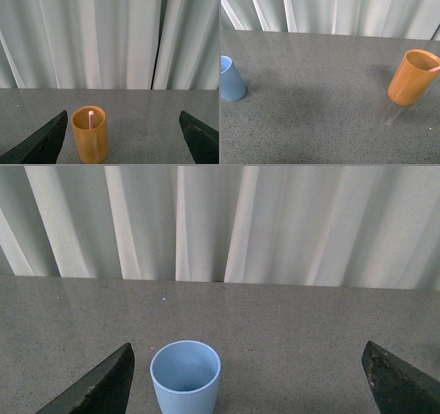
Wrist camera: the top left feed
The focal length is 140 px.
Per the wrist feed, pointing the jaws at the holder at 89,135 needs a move down.
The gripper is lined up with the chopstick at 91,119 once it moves 0.041 meters left and 0.105 meters down.
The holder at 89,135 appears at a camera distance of 0.290 meters.
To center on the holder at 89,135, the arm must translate left.
